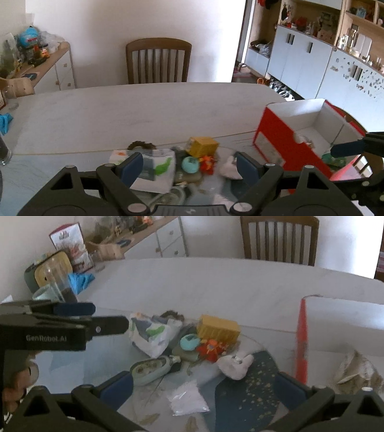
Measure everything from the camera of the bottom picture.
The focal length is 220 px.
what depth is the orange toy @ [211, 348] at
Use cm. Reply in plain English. The orange toy @ [211, 348] appears at a camera distance of 37.0 cm.
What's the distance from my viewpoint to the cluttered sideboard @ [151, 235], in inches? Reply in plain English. In camera coordinates, the cluttered sideboard @ [151, 235] has a depth of 40.7 in.
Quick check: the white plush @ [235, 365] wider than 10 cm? no
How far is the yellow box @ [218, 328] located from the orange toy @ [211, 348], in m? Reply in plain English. The Euclidean distance from the yellow box @ [218, 328] to the orange toy @ [211, 348] measures 0.036 m.
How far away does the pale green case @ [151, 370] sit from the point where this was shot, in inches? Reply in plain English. In this image, the depth of the pale green case @ [151, 370] is roughly 14.0 in.
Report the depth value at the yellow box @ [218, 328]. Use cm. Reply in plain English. The yellow box @ [218, 328] sits 37.1 cm from the camera.
